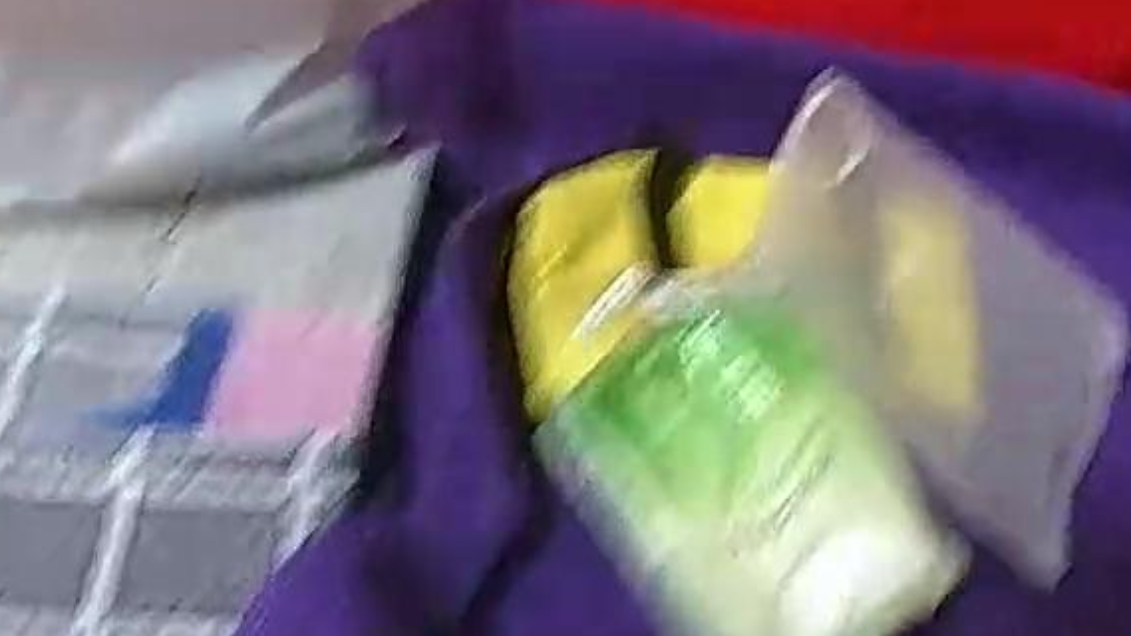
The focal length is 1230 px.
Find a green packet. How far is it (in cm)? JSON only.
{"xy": [752, 493], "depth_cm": 23.2}
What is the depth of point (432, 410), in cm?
25.1
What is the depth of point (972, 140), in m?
0.326
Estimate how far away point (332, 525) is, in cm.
22.1
